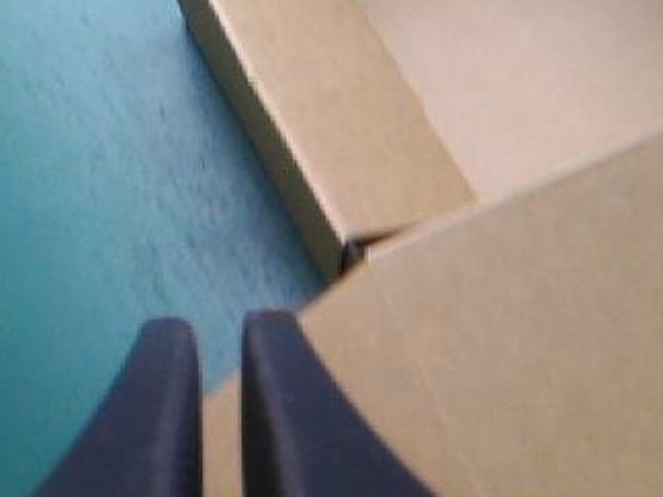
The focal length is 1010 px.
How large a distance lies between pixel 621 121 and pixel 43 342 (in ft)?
0.926

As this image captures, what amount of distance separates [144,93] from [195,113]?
0.094ft

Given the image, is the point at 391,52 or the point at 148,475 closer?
the point at 148,475

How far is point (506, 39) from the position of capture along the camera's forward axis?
50.0 centimetres

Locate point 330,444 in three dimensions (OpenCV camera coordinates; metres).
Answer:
(0.000, 0.016, 0.089)

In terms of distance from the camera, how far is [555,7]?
506mm

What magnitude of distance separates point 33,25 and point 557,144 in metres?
0.266

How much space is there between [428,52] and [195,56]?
116 mm

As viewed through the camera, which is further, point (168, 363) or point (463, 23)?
point (463, 23)

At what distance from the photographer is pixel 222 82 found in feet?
1.586

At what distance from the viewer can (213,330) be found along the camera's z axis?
45.3 centimetres

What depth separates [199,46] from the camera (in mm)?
495

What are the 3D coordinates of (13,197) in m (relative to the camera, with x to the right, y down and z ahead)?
(-0.151, -0.023, 0.470)

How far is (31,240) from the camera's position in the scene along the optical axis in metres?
0.463

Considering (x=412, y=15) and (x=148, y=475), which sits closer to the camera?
(x=148, y=475)

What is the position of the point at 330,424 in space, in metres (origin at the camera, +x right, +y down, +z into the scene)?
(0.000, 0.015, 0.093)

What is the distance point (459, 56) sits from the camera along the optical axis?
0.496m

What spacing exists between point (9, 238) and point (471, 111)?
0.226 metres

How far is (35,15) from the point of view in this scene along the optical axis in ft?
1.658

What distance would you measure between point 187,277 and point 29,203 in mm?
85

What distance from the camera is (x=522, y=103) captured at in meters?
0.488
